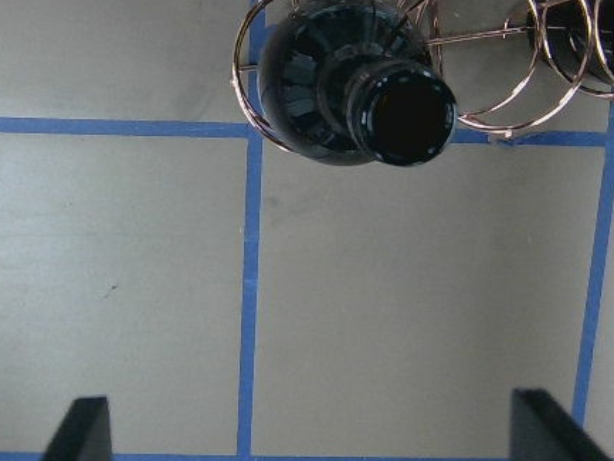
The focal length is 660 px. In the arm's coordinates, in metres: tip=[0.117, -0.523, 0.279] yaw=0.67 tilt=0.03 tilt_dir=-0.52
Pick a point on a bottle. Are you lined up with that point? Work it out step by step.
Bottle: at (349, 90)
Spot straight below the gripper: (272, 203)
Gap right in the image: about 0.017 m
Gap up in the image: about 0.077 m
Image right, in the arm's axes = (cos(yaw), sin(yaw)) = (cos(0.67), sin(0.67)) = (0.784, 0.621)
Image up, in the arm's axes = (-sin(yaw), cos(yaw)) = (-0.621, 0.784)
Move = gap right * image right + gap up * image up = 0.017 * (0.784, 0.621) + 0.077 * (-0.621, 0.784) = (-0.034, 0.071) m
Goal = tip + move = (0.117, -0.523) + (-0.034, 0.071) = (0.083, -0.452) m
Distance to move = sqrt((-0.034)^2 + 0.071^2) = 0.079 m
Lined up (within 0.02 m)? 0.079 >= 0.02, so no
